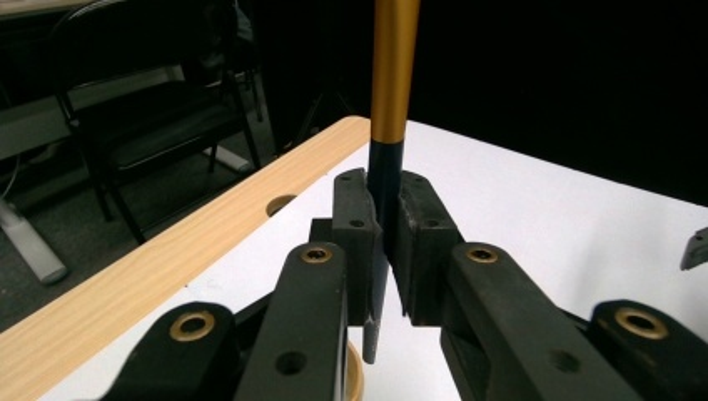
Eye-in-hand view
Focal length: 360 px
Is the distance from the camera to pixel (x=541, y=203) smaller than the distance from the camera to pixel (x=206, y=281)? (yes/no) No.
I'd like the distance from the camera to pixel (x=64, y=34). No need to be exact. 29 in.
How much more depth does pixel (x=121, y=299) have than pixel (x=418, y=221)? No need to be exact. 9 in.
Is the camera closer to pixel (x=134, y=306) than to pixel (x=575, y=112)? (yes/no) Yes.
Tell me the distance between pixel (x=206, y=281) and pixel (x=541, y=203). No need to be exact. 14 in.
